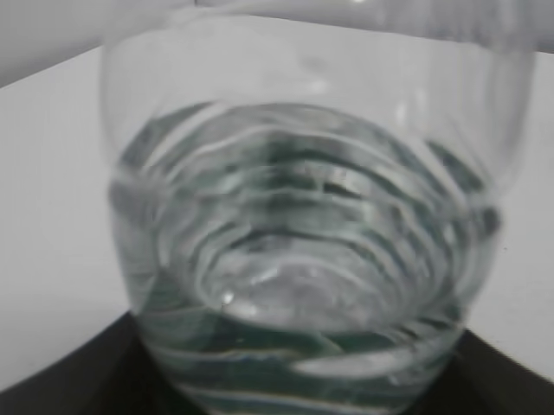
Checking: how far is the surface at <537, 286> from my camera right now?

About 0.184m.

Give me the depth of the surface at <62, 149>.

About 0.258m.

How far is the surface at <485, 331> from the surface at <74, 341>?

About 0.151m.

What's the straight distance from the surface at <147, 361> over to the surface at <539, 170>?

About 0.262m.

